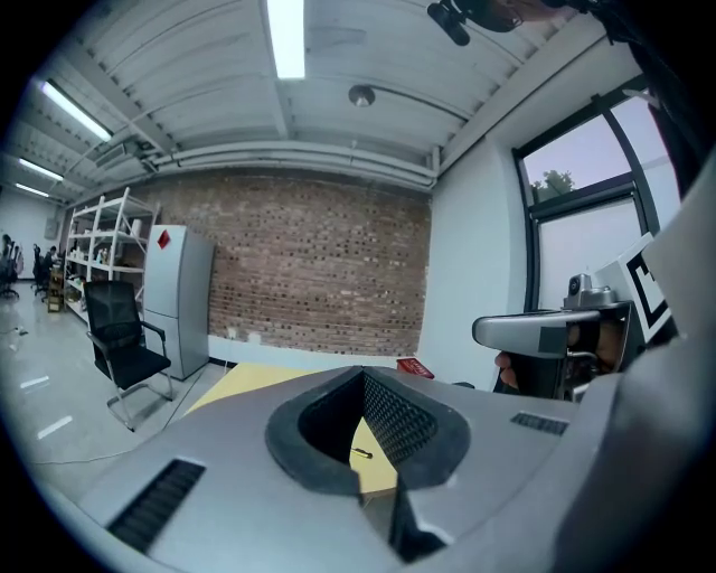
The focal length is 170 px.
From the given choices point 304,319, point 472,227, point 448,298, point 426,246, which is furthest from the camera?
point 426,246

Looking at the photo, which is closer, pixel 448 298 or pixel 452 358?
pixel 452 358

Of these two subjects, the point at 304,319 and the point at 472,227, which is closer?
the point at 472,227

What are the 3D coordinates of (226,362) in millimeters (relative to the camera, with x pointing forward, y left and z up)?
(1581, 1559, -923)

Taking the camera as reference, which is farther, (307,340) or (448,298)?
(307,340)

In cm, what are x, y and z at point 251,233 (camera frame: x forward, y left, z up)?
(165.2, 120.0, 56.3)

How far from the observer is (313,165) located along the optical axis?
1621 millimetres

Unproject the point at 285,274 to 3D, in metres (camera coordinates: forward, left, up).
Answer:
(1.727, 0.786, 0.098)

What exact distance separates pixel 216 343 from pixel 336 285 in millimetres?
1596

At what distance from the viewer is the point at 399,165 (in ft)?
4.910

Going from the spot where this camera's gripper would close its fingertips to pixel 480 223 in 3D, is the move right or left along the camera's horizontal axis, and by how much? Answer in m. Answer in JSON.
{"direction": "right", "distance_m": 1.023}

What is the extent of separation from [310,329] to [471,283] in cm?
164.8

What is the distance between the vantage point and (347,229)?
1834 millimetres

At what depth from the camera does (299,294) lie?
68.97 inches

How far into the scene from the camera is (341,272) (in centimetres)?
182.8

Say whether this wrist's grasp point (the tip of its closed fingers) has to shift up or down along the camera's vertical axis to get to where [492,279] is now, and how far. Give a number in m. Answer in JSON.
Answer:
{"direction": "up", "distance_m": 0.088}

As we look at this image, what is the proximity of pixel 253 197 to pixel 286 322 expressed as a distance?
1498mm

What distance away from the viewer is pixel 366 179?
1.869 meters

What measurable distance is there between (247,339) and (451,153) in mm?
2986

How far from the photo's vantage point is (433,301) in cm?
181.9

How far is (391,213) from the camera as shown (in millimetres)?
1918

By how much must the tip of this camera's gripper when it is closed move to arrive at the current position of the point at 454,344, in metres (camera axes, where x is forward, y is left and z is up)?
(1.281, -0.877, -0.506)

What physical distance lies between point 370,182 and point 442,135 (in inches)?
38.36

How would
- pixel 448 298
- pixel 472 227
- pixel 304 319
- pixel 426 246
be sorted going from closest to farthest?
pixel 472 227 → pixel 448 298 → pixel 304 319 → pixel 426 246

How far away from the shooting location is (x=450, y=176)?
1601 millimetres

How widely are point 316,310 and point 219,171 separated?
7.155 ft

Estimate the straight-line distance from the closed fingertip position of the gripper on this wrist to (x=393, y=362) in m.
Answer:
2.071
